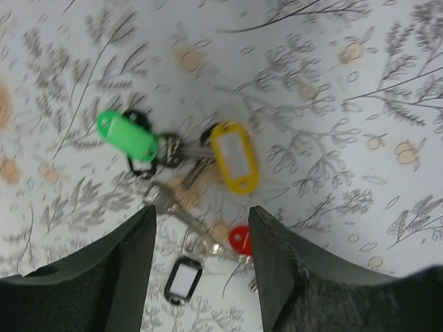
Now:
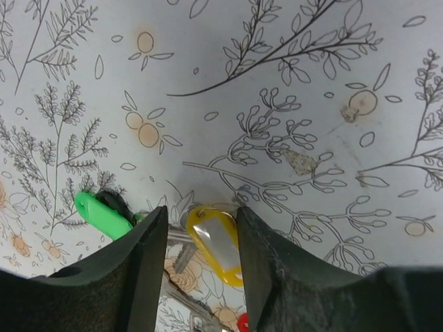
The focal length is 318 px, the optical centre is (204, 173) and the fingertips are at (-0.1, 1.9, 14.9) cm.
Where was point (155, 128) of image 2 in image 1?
[197, 56]
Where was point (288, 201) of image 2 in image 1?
[291, 122]
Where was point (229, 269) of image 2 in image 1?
[237, 178]
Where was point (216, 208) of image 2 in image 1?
[238, 123]
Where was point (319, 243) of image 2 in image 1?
[308, 157]
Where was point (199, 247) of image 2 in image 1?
[216, 158]
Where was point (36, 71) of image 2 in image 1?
out of view
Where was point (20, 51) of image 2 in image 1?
out of view
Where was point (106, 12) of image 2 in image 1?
out of view
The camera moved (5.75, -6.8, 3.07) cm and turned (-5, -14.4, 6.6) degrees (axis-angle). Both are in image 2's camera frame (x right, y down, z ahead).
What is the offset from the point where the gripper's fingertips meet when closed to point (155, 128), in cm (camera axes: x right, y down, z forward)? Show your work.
Same point in image 1: (197, 56)
Lens distortion: small
Corrected for the turn = (197, 56) rotated by (5, 14.4, -6.6) degrees = (263, 17)
Disparity in y = 17 - 128 = -111 px
Pixels from centre = 17 - 173 = -156 px
Depth = (focal length · move down - pixels from centre · move ahead) / disparity = (318 · (-6.8) - (-156) · 3.07) / (-111) = (-2162.4 - (-478.92)) / (-111) = -1683.48 / (-111) = 15.2 cm
Right of the camera = (x - centre x) · depth / focal length = (155 - 204) · 15.2 / 318 = -2.3 cm
Down from the camera = (y - centre y) · depth / focal length = (128 - 173) · 15.2 / 318 = -2.2 cm
From the fingertips = (right, down, depth) - fingertips = (-2.3, -2.2, 15.2) - (-0.1, 1.9, 14.9) = (-2.2, -4.1, 0.3) cm
Would the fingertips close on that exact spot? no
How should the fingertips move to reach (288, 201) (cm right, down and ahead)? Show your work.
Same point in image 1: (291, 122)
Lens distortion: small
Corrected for the turn = (291, 122) rotated by (5, 14.4, -6.6) degrees = (379, 70)
Disparity in y = 70 - 201 = -131 px
Pixels from centre = 70 - 173 = -103 px
Depth = (focal length · move down - pixels from centre · move ahead) / disparity = (318 · (-6.8) - (-103) · 3.07) / (-131) = (-2162.4 - (-316.21)) / (-131) = -1846.19 / (-131) = 14.1 cm
Right of the camera = (x - centre x) · depth / focal length = (288 - 204) · 14.1 / 318 = 3.7 cm
Down from the camera = (y - centre y) · depth / focal length = (201 - 173) · 14.1 / 318 = 1.2 cm
From the fingertips = (right, down, depth) - fingertips = (3.7, 1.2, 14.1) - (-0.1, 1.9, 14.9) = (3.8, -0.7, -0.8) cm
Would the fingertips close on that exact spot? maybe
